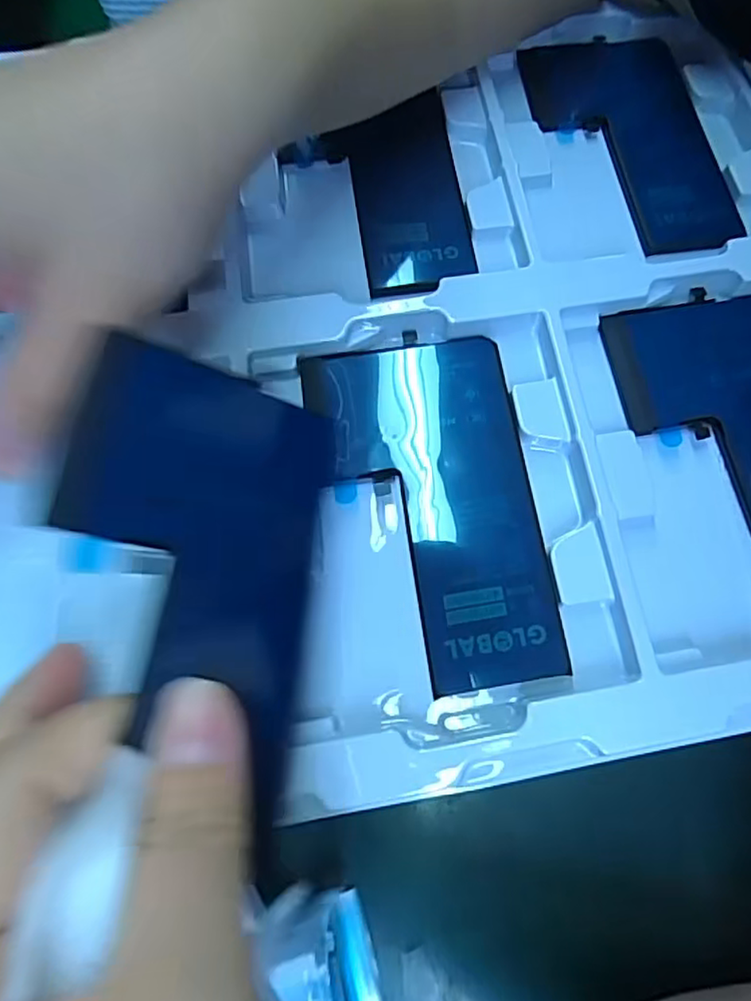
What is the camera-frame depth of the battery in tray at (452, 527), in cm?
19.3
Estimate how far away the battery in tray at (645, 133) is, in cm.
25.1
